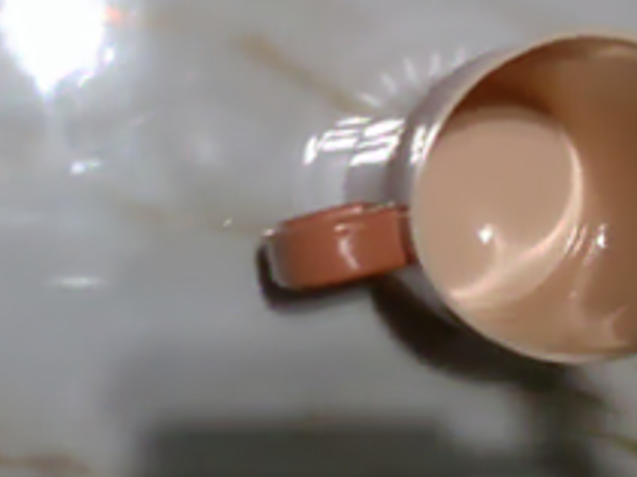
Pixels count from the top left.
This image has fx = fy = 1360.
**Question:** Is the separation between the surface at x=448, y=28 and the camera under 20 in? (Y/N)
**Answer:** Y

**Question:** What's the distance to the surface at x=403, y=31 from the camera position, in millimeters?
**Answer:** Around 438 mm

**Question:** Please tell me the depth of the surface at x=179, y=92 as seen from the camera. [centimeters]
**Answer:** Around 42.7 cm

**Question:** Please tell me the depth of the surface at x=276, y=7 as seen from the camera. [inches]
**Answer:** Around 17.0 in

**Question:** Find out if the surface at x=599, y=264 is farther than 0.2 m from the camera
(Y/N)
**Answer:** Y

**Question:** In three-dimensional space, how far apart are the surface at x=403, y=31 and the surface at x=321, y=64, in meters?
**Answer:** Around 0.028 m

